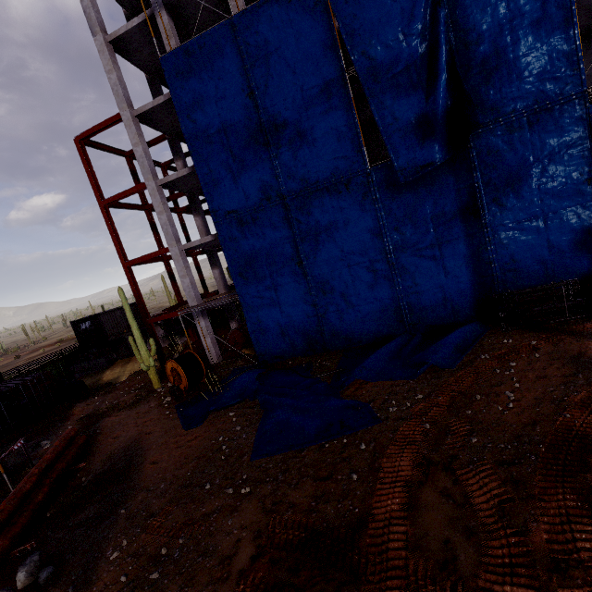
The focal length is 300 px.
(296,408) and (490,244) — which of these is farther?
(490,244)

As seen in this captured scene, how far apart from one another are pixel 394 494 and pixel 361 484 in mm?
871

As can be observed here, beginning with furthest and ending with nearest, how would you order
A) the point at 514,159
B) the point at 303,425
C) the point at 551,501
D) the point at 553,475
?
the point at 514,159 → the point at 303,425 → the point at 553,475 → the point at 551,501

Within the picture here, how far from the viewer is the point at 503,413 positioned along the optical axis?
7637 millimetres

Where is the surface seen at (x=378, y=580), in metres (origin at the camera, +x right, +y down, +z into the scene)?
(1.38, 4.75, 4.94)

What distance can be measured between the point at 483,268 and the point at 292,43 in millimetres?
12726

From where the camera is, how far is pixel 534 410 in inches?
294

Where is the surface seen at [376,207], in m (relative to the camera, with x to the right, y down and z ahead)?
(3.65, -3.99, 13.36)

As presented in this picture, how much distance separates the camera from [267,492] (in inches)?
291

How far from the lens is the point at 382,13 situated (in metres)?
11.5

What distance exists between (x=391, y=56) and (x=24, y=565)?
19.4 m

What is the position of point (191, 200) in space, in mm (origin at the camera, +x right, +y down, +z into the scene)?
(-7526, -6924, 21406)

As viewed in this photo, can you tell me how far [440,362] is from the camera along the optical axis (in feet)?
35.6

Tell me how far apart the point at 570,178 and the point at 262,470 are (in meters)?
15.3

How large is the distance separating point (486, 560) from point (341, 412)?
5.19m

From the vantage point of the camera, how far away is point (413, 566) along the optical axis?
5008mm

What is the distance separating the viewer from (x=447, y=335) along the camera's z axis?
40.2 ft

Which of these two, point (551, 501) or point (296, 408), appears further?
point (296, 408)

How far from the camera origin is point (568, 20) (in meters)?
10.6

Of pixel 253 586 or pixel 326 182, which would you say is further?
pixel 326 182

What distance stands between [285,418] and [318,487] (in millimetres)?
3229

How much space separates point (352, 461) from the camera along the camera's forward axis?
7629 millimetres

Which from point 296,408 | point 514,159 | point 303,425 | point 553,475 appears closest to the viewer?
point 553,475
